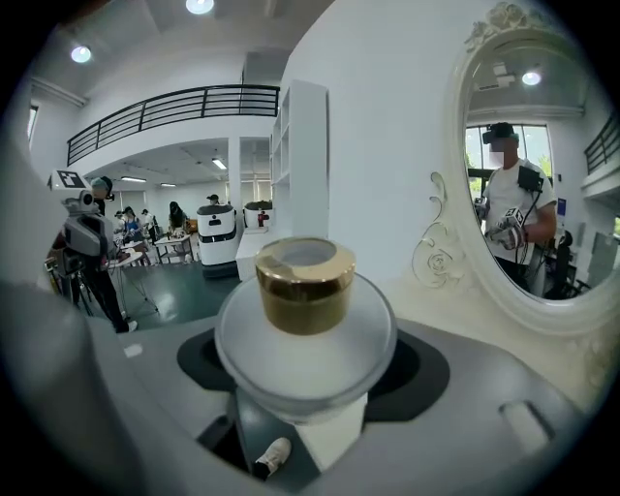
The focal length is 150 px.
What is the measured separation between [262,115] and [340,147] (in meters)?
3.17

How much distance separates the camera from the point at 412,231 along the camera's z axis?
44.6cm

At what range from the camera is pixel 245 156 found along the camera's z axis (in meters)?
3.88

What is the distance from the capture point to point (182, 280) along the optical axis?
2.10m

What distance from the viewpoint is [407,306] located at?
1.220 ft

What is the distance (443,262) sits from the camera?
30.4cm

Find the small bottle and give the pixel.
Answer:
(304, 339)

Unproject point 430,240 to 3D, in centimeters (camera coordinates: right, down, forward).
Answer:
(33.7, -1.6, 34.2)

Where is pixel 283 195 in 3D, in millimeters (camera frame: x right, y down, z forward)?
(-309, -601, 1645)

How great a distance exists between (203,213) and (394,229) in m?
2.44

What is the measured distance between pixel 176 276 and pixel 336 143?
3295mm

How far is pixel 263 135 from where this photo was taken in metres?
2.63

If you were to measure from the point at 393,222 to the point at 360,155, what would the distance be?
0.38 meters

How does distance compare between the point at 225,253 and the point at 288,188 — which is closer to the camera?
the point at 288,188

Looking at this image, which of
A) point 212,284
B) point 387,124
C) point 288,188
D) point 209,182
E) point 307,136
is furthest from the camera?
point 209,182

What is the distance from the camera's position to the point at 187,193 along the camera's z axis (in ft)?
15.81

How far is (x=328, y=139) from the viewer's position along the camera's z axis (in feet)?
2.91

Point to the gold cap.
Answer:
(304, 286)

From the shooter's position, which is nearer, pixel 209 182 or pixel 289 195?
pixel 289 195
